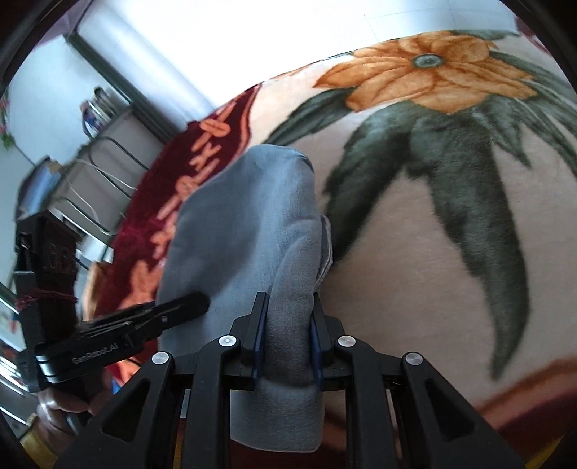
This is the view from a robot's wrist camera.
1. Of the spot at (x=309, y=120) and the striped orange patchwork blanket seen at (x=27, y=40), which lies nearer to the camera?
This image doesn't seem to have a striped orange patchwork blanket in it.
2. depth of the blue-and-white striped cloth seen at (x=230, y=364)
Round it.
I can't answer that: there isn't a blue-and-white striped cloth in the photo.
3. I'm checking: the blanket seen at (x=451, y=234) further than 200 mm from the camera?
No
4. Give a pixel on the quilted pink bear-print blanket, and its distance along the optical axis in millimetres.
I can't find the quilted pink bear-print blanket in this picture.
